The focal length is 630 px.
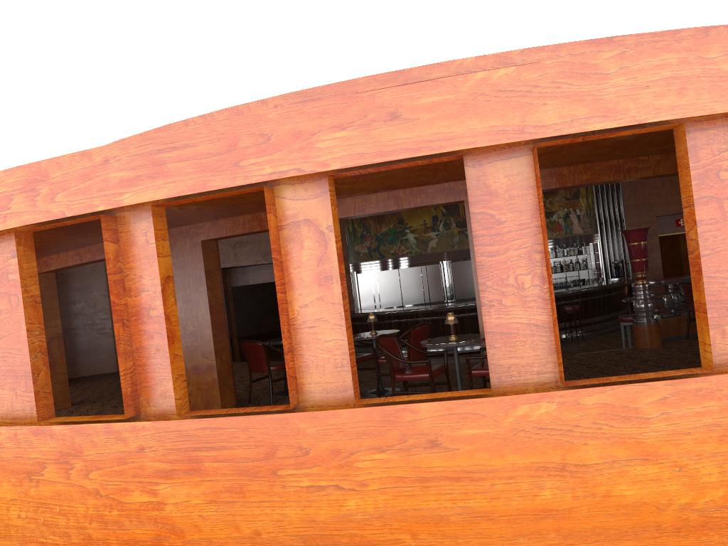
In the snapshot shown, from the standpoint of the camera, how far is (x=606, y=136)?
376 cm

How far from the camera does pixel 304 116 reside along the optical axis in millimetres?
3875

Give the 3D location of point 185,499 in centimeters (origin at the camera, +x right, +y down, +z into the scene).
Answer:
(-119, 145, 419)

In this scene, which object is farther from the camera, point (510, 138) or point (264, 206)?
point (264, 206)

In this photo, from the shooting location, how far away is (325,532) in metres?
3.93

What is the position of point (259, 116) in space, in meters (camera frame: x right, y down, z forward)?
(-0.65, -1.04, 3.95)

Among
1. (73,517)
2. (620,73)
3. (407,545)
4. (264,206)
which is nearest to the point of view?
(620,73)

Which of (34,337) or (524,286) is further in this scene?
(34,337)

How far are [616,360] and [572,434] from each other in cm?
465

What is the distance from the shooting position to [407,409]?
380 centimetres

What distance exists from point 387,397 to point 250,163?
172cm

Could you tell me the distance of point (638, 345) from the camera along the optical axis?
28.1 ft

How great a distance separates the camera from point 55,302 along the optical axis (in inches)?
376

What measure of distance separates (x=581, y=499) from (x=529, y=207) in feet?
5.73

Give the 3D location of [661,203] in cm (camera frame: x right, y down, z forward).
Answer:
(728, -191, 1542)

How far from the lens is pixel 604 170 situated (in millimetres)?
6212

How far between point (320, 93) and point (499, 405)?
4282mm

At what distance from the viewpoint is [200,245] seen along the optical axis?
23.8 ft

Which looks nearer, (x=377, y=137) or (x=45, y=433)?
(x=377, y=137)

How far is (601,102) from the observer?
360 cm

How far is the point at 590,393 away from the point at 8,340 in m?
4.38

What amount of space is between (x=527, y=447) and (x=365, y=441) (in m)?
0.97

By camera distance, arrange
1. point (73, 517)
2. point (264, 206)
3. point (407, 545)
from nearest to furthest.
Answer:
point (407, 545) < point (73, 517) < point (264, 206)
